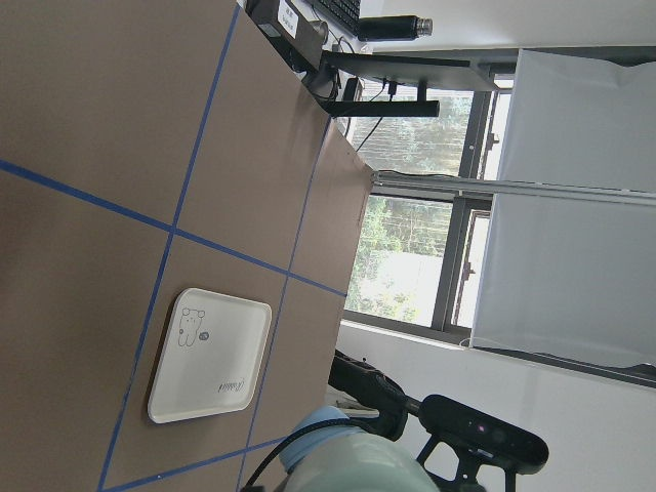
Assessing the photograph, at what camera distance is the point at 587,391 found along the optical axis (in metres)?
2.17

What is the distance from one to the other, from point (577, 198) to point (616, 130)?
150.2cm

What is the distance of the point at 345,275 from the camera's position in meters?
1.42

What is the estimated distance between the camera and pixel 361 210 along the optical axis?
1454mm

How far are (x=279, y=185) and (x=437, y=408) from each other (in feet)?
2.35

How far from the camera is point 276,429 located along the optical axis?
1.16 metres

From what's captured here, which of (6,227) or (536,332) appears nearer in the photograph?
(6,227)

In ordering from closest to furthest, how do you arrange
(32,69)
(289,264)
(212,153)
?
1. (32,69)
2. (212,153)
3. (289,264)

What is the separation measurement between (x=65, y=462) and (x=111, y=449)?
7.4cm

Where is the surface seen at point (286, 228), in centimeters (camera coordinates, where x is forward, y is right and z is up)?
(105.6, -9.2, 4.4)

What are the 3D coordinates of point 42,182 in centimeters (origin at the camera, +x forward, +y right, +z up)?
(53.8, -32.4, 7.4)

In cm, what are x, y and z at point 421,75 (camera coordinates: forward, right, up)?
(108.1, 21.3, 39.3)

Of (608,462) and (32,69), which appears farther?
(608,462)

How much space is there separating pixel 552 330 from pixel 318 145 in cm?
179.5

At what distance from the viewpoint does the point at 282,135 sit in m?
0.98

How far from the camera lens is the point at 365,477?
0.735 ft

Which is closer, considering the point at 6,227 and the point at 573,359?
the point at 6,227

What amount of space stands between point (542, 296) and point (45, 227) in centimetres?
234.5

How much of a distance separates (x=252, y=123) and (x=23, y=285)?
48.7cm

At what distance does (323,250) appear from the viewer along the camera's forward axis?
1.25m

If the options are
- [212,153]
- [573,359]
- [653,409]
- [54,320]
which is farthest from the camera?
[573,359]

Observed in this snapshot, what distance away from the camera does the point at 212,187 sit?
0.81 metres

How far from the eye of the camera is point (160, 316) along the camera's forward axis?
29.14 inches
